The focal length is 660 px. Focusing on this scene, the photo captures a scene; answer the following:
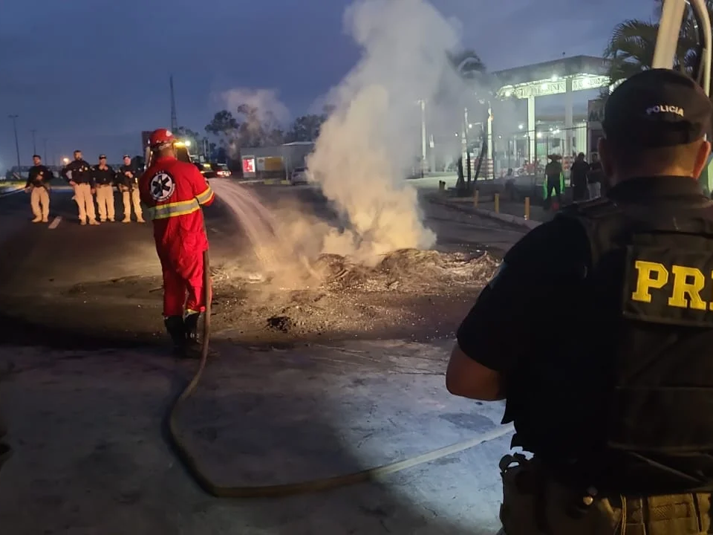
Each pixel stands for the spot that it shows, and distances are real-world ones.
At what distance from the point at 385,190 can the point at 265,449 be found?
793 cm

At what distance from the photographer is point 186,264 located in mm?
5537

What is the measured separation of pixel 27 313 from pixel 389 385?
4.80 metres

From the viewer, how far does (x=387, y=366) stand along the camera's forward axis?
5.33 meters

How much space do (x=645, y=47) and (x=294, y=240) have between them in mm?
8568

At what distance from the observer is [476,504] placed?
320cm

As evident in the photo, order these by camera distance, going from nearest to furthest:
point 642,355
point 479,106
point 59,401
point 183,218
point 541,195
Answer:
1. point 642,355
2. point 59,401
3. point 183,218
4. point 479,106
5. point 541,195

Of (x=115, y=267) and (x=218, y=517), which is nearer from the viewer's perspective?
(x=218, y=517)

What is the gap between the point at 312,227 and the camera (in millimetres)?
11819

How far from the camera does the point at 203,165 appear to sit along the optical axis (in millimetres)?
22537

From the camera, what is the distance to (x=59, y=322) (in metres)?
7.17

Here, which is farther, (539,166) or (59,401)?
(539,166)

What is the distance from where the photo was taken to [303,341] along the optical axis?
6.24 meters

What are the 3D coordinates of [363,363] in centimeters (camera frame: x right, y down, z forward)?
(6, 79, 542)

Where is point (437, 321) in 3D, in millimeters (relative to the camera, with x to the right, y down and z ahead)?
(850, 567, 6938)

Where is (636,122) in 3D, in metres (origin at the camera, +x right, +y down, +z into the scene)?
(0.63, -0.33, 1.47)

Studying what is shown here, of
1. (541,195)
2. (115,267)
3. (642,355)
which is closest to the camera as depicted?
(642,355)

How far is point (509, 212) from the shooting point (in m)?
19.5

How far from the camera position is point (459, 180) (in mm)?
26815

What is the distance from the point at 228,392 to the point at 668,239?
3.82 meters

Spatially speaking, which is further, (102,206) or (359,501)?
(102,206)

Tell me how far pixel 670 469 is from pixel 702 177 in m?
1.68

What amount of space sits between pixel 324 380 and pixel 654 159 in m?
3.77
